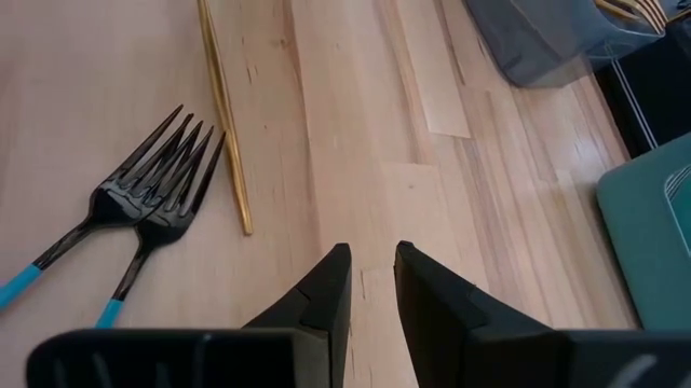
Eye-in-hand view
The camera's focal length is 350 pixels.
> Along the tool's pointing axis, how far past the tip is the dark fork at pixel x=162, y=227? In mm, please. Leave out the unit.
35
> Relative to the hand, does the long gold handle at pixel x=214, y=64 fall on the left or right?
left
> Suppose you drive the end effector forward by 58 mm. Would you still come up short of the long gold handle at pixel x=214, y=64? Return a boolean.
True
> The light blue handle at pixel x=27, y=274: left or right of the hand?
left
> Right or left: which way to slide the gripper toward the dark fork at pixel x=162, y=227?
left
